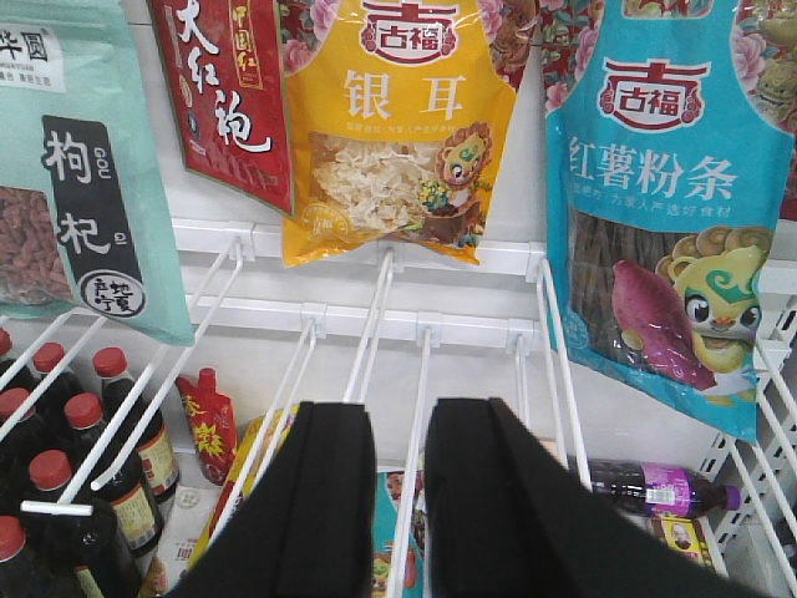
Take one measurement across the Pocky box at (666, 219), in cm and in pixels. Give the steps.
True size ≈ 17.0 cm
Edges: (549, 219), (776, 219)
Size in the image = 776 - 549 = 227 px
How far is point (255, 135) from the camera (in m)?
0.468
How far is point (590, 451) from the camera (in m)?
0.761
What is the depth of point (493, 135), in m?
0.480
